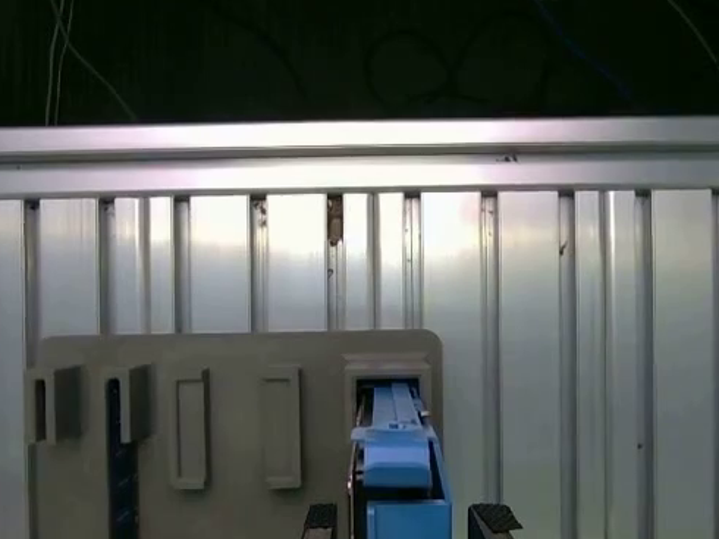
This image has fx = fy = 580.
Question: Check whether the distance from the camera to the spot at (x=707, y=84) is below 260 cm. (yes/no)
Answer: Yes

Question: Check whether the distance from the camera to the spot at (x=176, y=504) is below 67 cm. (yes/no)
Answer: Yes

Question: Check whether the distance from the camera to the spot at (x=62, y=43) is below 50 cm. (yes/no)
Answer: No

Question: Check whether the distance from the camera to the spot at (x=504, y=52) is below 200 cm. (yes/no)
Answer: Yes

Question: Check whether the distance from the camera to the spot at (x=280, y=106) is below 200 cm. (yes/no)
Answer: Yes

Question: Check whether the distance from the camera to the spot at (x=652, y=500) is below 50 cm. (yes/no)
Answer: Yes

